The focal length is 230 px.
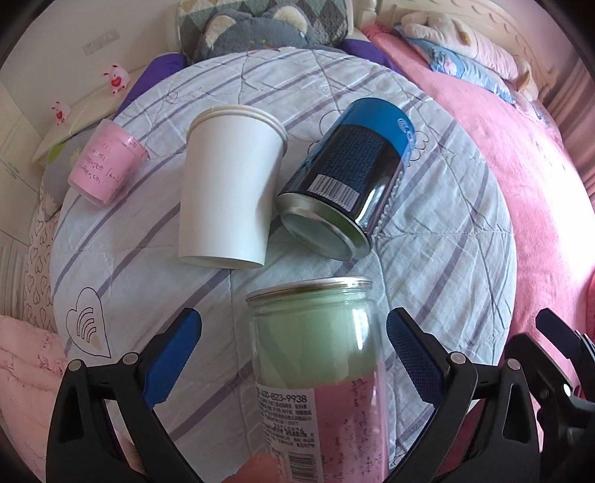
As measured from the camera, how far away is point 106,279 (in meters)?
0.145

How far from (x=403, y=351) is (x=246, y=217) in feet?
0.337

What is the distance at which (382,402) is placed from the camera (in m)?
0.080

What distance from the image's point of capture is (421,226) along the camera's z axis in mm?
164

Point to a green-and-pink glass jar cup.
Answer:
[319,356]

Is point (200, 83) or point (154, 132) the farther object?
point (200, 83)

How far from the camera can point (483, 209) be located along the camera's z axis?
0.562ft

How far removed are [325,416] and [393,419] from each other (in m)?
0.091

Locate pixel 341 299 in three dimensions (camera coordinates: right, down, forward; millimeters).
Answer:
(20, 22, 91)

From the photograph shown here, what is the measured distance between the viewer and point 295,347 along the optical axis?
0.084 metres

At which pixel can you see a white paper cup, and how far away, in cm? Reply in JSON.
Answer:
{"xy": [227, 185], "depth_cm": 11.6}

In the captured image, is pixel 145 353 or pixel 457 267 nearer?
pixel 145 353

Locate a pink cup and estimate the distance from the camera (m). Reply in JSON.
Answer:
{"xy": [104, 167], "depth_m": 0.137}

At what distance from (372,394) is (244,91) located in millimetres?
299

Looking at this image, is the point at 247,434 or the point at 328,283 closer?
the point at 328,283

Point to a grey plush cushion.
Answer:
(245,29)

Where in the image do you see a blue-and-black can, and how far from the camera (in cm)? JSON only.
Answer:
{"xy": [353, 178], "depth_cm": 11.1}

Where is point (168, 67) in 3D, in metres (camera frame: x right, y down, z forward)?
(-0.435, -0.621, 0.532)

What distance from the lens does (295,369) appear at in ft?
0.263

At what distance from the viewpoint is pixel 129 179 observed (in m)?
0.180

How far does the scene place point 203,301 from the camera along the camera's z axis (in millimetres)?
145
